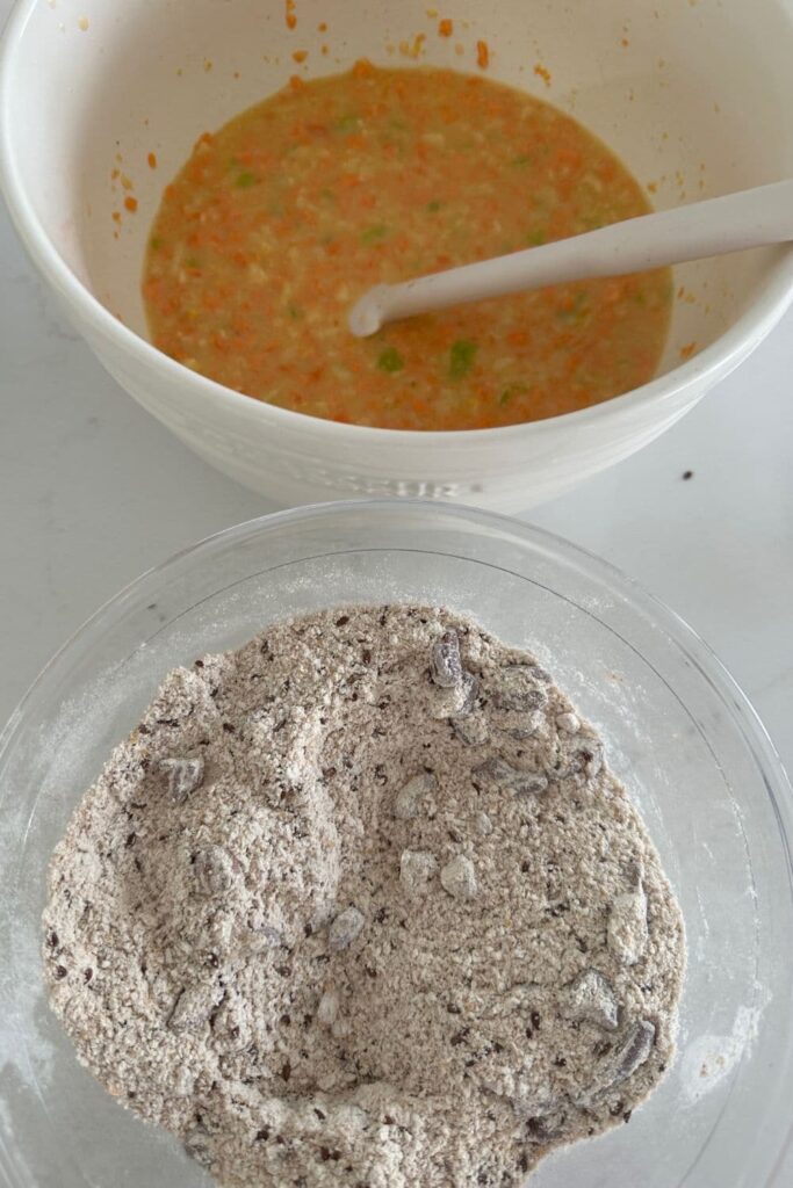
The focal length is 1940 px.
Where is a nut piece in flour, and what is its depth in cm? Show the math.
Position in the image: (628, 927)
Edge pixels: (625, 963), (640, 884)
Size in the image = √((640 - 625)² + (963 - 884)²) = 80 px
Physical size ≈ 2.3 cm
Distance from the camera = focal length × physical size / size in the image = 1940 × 2.3 / 80 = 55.8 cm
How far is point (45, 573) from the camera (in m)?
0.63
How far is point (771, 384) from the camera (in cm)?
65.3
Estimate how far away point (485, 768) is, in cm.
56.8
